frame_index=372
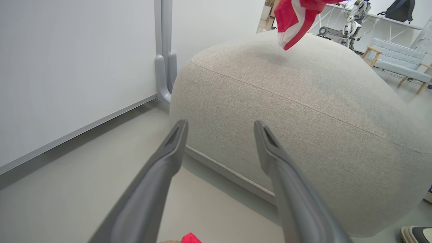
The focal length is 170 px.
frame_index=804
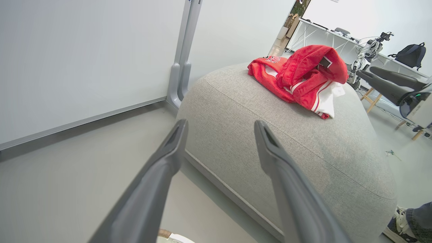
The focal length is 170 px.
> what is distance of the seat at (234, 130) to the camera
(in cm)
The distance from the camera to the seat at (234, 130) is 38.6cm.
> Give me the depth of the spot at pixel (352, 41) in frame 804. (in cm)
The camera's distance to the spot at pixel (352, 41) in frame 804 comes out to 303.3cm.
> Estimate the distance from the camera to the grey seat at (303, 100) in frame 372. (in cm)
From where the picture was taken, the grey seat at (303, 100) in frame 372 is about 29.5cm away.
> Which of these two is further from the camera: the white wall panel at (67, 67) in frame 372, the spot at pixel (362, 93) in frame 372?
Comparing the white wall panel at (67, 67) in frame 372 with the spot at pixel (362, 93) in frame 372, the object at greater depth is the white wall panel at (67, 67) in frame 372.
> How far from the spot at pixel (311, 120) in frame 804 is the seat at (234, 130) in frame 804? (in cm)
The actual distance between the seat at (234, 130) in frame 804 and the spot at pixel (311, 120) in frame 804 is close to 18.3cm.
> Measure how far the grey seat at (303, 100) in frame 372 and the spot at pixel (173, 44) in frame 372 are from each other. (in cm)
The distance separating the grey seat at (303, 100) in frame 372 and the spot at pixel (173, 44) in frame 372 is roughly 55.5cm.
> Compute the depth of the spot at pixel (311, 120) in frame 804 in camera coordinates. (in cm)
In camera coordinates, the spot at pixel (311, 120) in frame 804 has a depth of 38.4cm.
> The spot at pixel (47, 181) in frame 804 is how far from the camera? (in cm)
The camera depth at the spot at pixel (47, 181) in frame 804 is 41.0cm.
